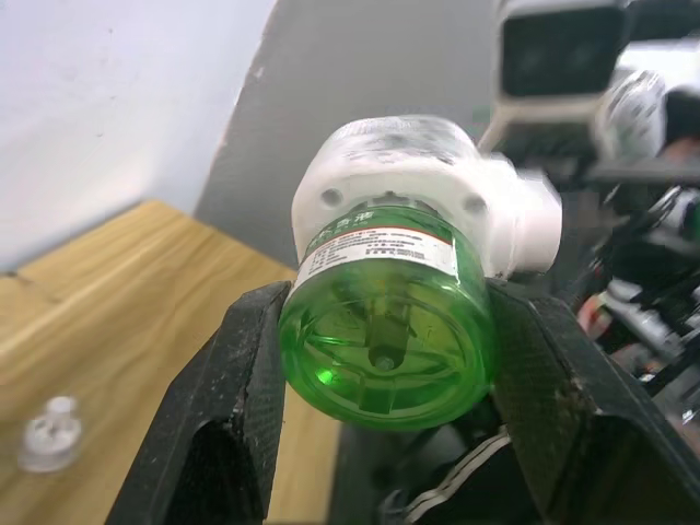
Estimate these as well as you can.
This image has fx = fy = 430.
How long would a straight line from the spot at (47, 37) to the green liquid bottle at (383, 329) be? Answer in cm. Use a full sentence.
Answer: The spot at (47, 37) and the green liquid bottle at (383, 329) are 30.6 centimetres apart.
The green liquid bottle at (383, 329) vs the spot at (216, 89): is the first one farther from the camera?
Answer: No.
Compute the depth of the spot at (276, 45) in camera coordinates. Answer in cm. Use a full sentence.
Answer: The spot at (276, 45) appears at a camera distance of 62.6 centimetres.
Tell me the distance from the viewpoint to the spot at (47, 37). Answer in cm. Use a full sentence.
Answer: The camera is separated from the spot at (47, 37) by 27.0 centimetres.
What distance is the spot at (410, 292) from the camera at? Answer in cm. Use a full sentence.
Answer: In this image, the depth of the spot at (410, 292) is roughly 8.0 centimetres.
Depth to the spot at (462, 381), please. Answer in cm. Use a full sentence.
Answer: The distance from the camera to the spot at (462, 381) is 8.8 centimetres.
